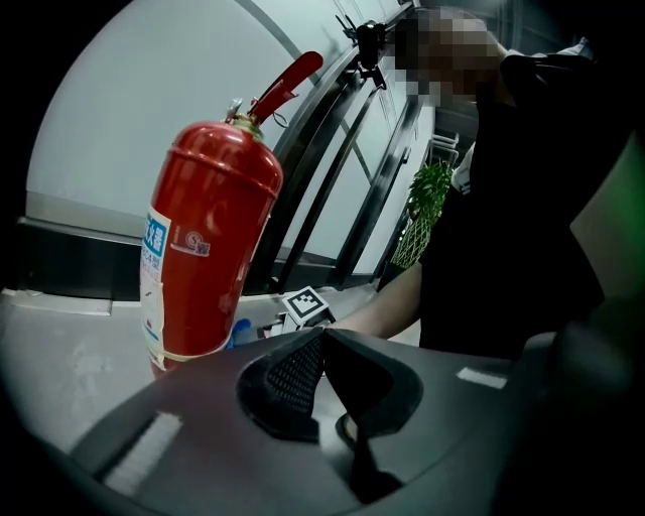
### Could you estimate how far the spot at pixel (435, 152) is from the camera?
Approx. 246.1 centimeters.

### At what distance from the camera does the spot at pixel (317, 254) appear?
Approx. 90.9 centimeters.

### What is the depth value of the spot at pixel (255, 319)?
Approx. 47.9 centimeters.

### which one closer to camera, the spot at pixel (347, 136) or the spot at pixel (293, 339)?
The spot at pixel (293, 339).

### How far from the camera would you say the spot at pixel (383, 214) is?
Approx. 140.8 centimeters.

